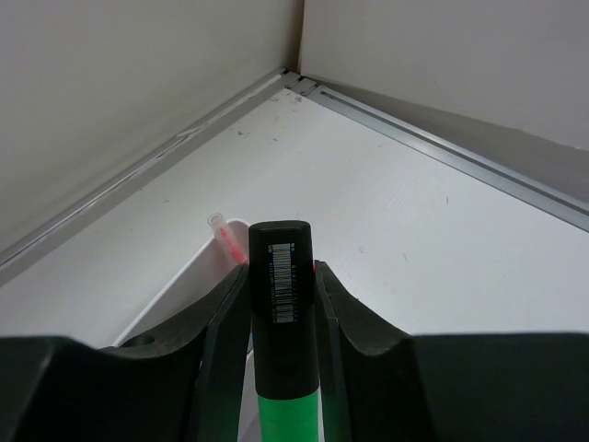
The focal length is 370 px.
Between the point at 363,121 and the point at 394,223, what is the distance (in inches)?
7.21

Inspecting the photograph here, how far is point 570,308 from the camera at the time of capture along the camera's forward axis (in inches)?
12.38

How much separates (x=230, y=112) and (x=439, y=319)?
1.166 feet

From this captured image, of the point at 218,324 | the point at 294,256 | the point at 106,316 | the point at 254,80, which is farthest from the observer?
the point at 254,80

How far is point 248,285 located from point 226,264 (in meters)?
0.082

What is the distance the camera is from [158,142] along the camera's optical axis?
0.447 meters

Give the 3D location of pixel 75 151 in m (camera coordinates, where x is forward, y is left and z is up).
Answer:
(0.362, 0.221, 0.072)

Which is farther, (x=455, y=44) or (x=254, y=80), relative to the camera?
(x=254, y=80)

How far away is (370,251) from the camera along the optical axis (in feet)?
1.150

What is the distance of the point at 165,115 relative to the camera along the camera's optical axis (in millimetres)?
429

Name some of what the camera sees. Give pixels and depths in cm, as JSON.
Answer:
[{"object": "thin pink pen", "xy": [226, 239], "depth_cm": 19.4}, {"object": "white box", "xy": [179, 281], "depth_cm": 18.2}, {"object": "green cap", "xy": [289, 420], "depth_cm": 14.1}]

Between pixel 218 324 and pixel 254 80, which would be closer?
pixel 218 324

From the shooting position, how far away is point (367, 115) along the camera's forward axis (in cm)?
50.1

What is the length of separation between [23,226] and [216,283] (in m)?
0.280

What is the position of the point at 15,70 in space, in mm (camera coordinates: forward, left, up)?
(283, 221, 120)

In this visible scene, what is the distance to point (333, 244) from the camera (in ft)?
1.166

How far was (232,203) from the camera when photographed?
0.385m

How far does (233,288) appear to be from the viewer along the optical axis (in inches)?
4.43
